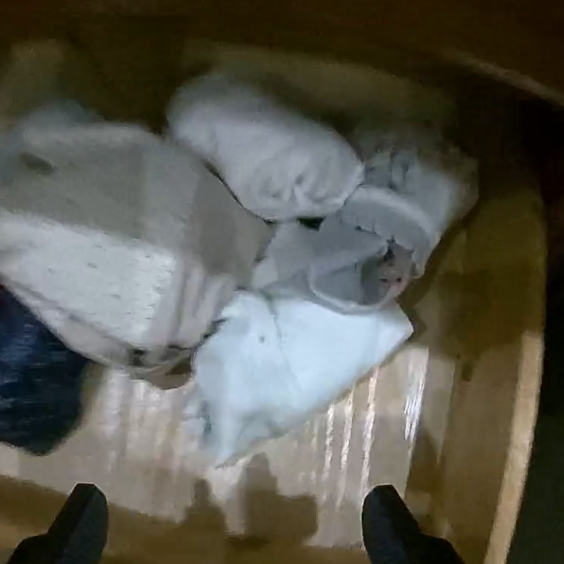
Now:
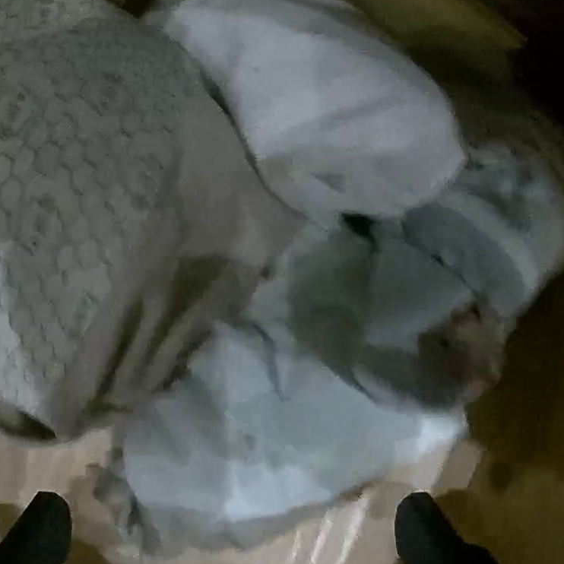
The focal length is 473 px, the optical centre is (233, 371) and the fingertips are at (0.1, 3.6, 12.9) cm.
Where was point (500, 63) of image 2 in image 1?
[399, 98]
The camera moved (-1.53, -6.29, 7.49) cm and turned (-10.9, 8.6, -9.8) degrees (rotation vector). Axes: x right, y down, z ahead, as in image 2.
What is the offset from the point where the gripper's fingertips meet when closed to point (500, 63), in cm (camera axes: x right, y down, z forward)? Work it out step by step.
In image 1: (399, 98)
Lens distortion: too large to triangulate
Depth by eye ~ 14.0 cm
Right of the camera ~ 11.0 cm
Down from the camera ~ -12.7 cm
From the fingertips = (right, down, depth) - fingertips = (11.0, -12.7, 14.0) - (0.1, 3.6, 12.9) = (10.9, -16.3, 1.1) cm
Is that point where the fingertips would close? no
